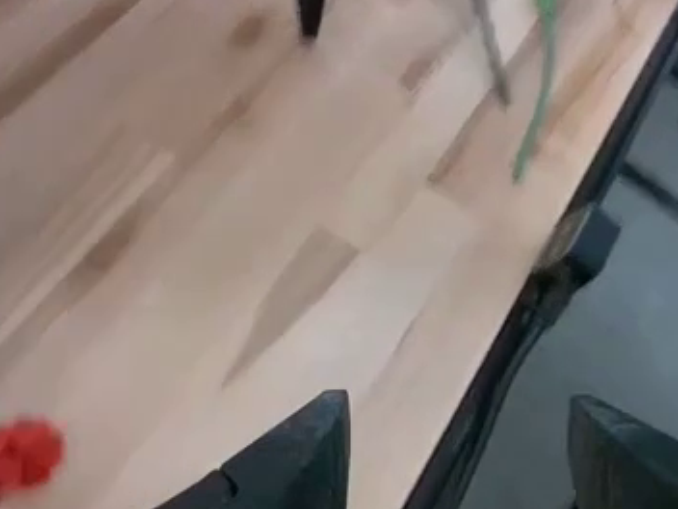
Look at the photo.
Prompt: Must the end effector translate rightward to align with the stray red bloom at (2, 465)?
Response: no

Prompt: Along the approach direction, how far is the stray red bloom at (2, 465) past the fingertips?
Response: Still 15.7 cm.

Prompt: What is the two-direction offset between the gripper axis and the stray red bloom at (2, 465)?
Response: It's 20.6 cm left and 11.3 cm down in the gripper's frame.

